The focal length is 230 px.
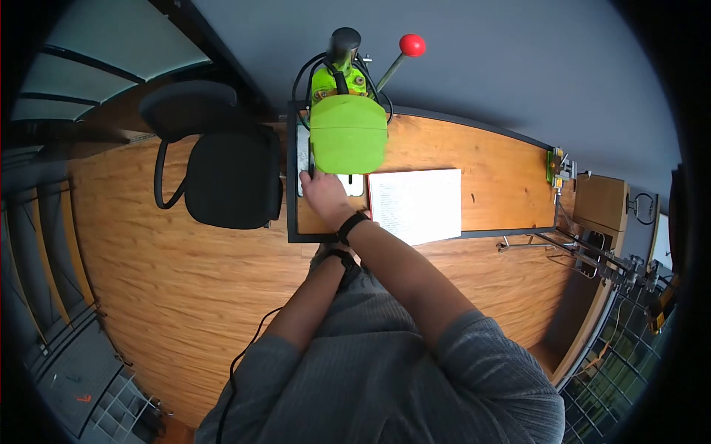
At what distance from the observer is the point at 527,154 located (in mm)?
650

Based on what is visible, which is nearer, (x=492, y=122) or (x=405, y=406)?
(x=405, y=406)

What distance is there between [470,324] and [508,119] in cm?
77.3

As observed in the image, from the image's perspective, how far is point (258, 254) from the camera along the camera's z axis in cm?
151.6

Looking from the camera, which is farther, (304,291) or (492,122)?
(492,122)

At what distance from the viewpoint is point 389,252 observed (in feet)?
1.183

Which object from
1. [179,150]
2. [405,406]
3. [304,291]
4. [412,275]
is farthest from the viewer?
[179,150]

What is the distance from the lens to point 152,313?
1.492 m

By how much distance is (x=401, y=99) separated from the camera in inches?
22.40

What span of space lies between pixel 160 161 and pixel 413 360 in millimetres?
1086

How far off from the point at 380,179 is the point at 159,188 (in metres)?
0.901

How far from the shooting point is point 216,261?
57.76 inches

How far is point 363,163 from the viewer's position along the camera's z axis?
0.210m

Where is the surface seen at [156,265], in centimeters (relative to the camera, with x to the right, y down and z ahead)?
(-154.2, 36.2, 141.3)

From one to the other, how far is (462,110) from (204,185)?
42.18 inches

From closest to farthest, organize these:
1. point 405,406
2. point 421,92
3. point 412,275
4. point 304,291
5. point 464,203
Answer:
point 405,406
point 412,275
point 304,291
point 421,92
point 464,203

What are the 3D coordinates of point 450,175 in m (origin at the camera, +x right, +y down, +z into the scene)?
(0.326, -0.140, 0.611)

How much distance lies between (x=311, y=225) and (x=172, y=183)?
4.789 feet

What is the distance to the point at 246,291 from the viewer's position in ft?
5.273

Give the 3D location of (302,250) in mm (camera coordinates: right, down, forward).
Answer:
(-262, 193, 1543)

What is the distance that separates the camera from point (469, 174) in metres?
0.645

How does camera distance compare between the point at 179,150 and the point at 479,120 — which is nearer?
the point at 479,120

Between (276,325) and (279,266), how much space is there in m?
1.266
